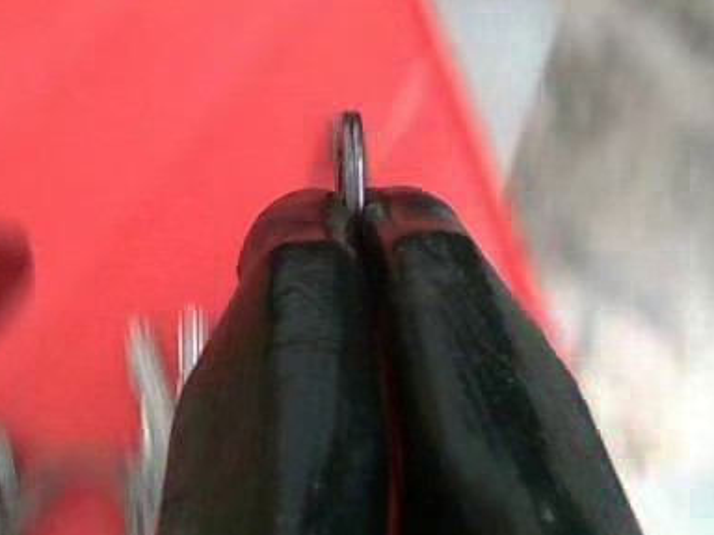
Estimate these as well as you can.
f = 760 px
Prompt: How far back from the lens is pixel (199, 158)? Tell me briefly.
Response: Its depth is about 17.9 cm.

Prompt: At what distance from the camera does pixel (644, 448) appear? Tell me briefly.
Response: The depth is 57.1 cm.

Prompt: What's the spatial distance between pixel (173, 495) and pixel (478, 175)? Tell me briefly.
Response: My estimate is 13.1 cm.

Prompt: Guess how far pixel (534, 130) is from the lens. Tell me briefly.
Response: I'd estimate 68.3 cm.

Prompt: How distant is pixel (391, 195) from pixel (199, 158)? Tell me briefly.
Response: About 9.2 cm.

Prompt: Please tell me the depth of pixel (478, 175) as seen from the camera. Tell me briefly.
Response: Somewhere near 17.8 cm.

